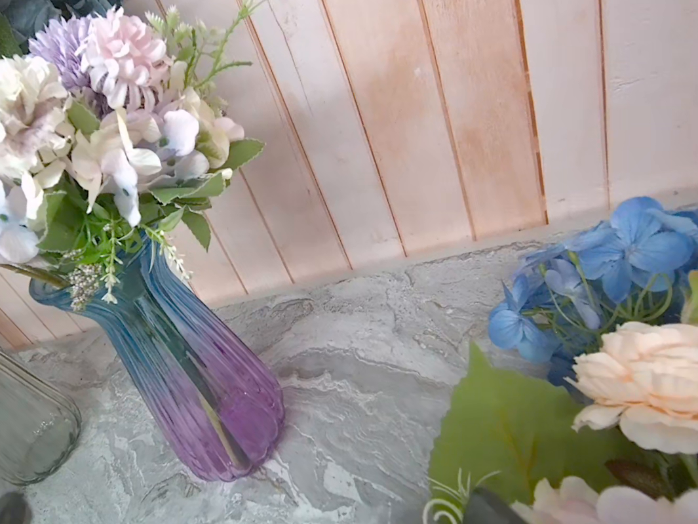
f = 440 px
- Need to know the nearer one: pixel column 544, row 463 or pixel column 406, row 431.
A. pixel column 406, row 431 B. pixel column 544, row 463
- B. pixel column 544, row 463
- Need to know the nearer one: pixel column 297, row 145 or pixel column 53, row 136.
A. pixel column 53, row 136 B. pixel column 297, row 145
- A. pixel column 53, row 136
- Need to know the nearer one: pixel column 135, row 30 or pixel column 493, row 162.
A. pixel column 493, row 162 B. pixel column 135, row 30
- B. pixel column 135, row 30
